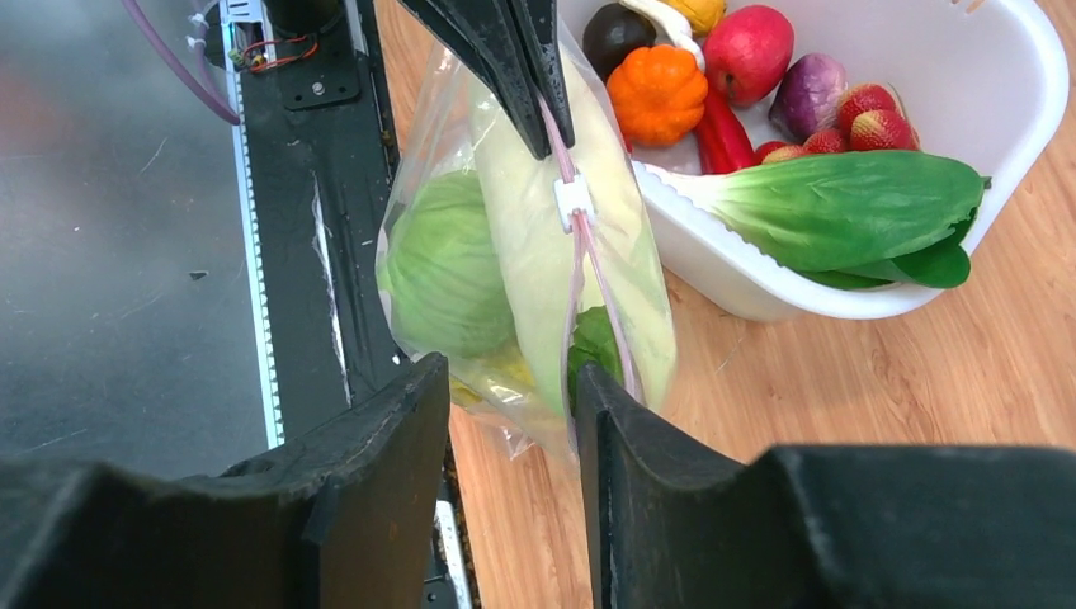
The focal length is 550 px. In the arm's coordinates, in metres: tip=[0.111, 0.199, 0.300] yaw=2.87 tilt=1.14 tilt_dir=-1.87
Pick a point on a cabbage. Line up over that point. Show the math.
Cabbage: pixel (438, 273)
Spot straight below the gripper: (510, 400)
Offset right in the picture ≈ -0.034 m
Offset up in the picture ≈ 0.058 m
Picture right, in the arm's axes = (cos(yaw), sin(yaw)) = (cos(2.87), sin(2.87)) = (-0.963, 0.268)
Picture up, in the arm's axes = (-sin(yaw), cos(yaw)) = (-0.268, -0.963)
Move = offset right × picture right + offset up × picture up = -0.034 × (-0.963, 0.268) + 0.058 × (-0.268, -0.963) = (0.017, -0.065) m
Target = tip + move = (0.111, 0.199) + (0.017, -0.065) = (0.128, 0.134) m
Distance to move = √(0.017² + (-0.065)²) = 0.067 m
Lined up to begin with (within 0.02 m)? 0.067 ≥ 0.02, so no
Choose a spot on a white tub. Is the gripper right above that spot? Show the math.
White tub: pixel (970, 56)
Spot straight below the gripper: (510, 400)
Offset right in the picture ≈ 0.328 m
Offset up in the picture ≈ 0.246 m
Picture right, in the arm's axes = (cos(yaw), sin(yaw)) = (cos(2.87), sin(2.87)) = (-0.963, 0.268)
Picture up, in the arm's axes = (-sin(yaw), cos(yaw)) = (-0.268, -0.963)
Move = offset right × picture right + offset up × picture up = 0.328 × (-0.963, 0.268) + 0.246 × (-0.268, -0.963) = (-0.382, -0.149) m
Target = tip + move = (0.111, 0.199) + (-0.382, -0.149) = (-0.271, 0.050) m
Distance to move = √((-0.382)² + (-0.149)²) = 0.410 m
Lined up (within 0.02 m)? 0.410 ≥ 0.02, so no
